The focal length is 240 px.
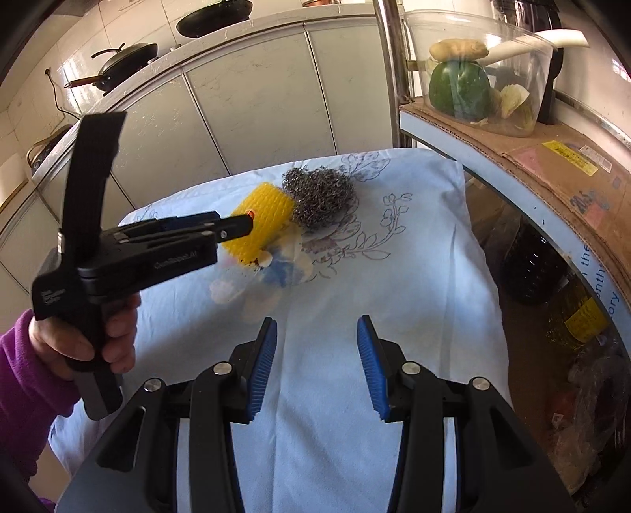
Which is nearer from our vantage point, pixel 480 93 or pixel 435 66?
pixel 480 93

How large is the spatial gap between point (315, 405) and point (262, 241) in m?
0.144

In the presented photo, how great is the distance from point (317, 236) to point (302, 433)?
0.161 meters

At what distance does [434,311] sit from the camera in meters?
0.149

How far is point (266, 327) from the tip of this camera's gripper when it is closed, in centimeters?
3.2

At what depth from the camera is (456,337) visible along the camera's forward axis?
0.431ft

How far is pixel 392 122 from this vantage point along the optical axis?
0.369m

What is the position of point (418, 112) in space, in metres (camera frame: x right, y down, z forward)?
(0.152, -0.219, 0.288)

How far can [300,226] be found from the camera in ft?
0.761

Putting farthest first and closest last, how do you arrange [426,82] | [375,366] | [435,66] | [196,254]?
[426,82]
[435,66]
[196,254]
[375,366]

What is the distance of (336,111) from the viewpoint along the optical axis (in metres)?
0.735

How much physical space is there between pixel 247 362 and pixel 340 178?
0.598 feet

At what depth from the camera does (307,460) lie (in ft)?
0.350

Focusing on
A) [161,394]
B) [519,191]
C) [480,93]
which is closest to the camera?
[161,394]

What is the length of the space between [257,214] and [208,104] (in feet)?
2.113

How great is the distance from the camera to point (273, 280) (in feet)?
0.656

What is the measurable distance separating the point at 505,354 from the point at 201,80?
0.861 meters

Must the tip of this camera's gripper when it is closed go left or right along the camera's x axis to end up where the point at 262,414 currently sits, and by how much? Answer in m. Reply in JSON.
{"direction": "left", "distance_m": 0.035}

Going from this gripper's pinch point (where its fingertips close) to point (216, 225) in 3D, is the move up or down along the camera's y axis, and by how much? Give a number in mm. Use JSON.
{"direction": "up", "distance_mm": 62}

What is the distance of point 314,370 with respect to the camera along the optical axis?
14.5 centimetres

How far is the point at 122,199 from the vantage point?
2.200ft

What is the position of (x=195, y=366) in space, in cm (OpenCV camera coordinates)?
(-9.5, 8.4, 16.2)

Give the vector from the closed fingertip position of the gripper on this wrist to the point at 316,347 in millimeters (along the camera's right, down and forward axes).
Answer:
(-1, 22, 26)

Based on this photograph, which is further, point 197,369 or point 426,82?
point 426,82

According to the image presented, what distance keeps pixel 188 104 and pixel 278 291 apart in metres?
0.722

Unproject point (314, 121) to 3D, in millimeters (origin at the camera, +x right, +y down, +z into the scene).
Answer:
(-3, -479, 742)
